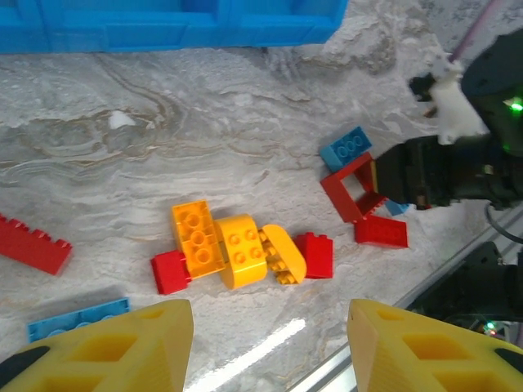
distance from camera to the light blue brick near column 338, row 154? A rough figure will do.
The light blue brick near column 338, row 154 sits about 37 centimeters away.

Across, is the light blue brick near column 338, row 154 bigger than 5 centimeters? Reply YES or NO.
NO

